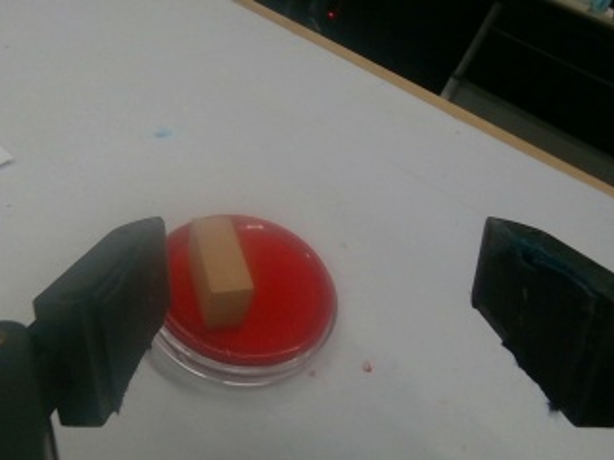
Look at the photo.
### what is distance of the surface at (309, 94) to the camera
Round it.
about 36 centimetres

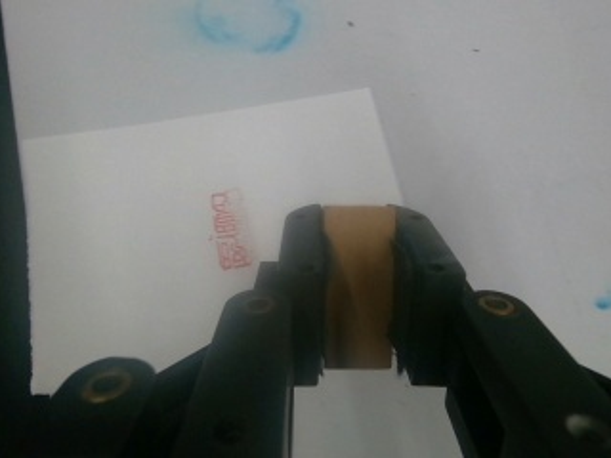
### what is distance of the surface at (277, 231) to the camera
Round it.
about 17 centimetres

